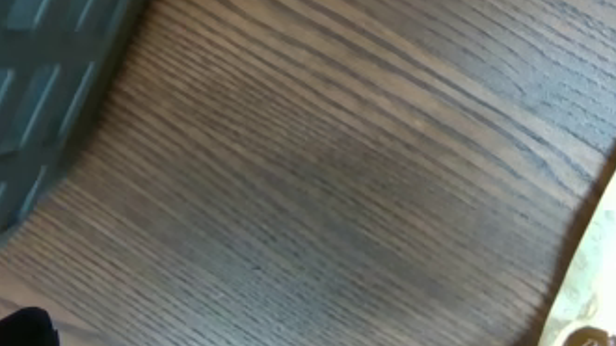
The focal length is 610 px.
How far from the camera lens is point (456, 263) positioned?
0.744 ft

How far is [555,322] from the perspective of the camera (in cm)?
21.4

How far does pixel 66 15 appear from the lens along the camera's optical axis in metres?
0.173

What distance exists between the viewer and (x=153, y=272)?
24.9 cm

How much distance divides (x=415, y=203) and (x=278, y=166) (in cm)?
5.4

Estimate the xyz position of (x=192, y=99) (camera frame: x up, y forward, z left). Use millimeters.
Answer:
(28, 234, 43)

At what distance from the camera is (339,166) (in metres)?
0.229

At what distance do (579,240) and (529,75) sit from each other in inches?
2.53

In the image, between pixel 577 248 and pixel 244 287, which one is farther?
pixel 244 287

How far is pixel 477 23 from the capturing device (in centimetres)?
21.1

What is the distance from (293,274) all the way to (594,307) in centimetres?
11.1

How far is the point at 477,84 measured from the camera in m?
0.215

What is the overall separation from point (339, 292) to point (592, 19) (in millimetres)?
138

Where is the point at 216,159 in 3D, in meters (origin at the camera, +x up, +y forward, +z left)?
(0.006, 0.236, 0.034)

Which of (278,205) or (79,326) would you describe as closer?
(278,205)

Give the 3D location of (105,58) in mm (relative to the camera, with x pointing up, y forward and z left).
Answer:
(41, 221, 72)

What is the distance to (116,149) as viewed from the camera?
243 millimetres

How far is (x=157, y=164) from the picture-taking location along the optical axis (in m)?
0.241

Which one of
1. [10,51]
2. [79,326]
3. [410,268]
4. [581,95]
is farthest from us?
[79,326]

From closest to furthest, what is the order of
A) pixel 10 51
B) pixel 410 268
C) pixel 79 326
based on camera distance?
pixel 10 51 < pixel 410 268 < pixel 79 326

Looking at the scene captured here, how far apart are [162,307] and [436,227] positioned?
11.3 centimetres

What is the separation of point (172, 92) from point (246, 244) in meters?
0.065

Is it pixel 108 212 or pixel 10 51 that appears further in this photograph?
pixel 108 212
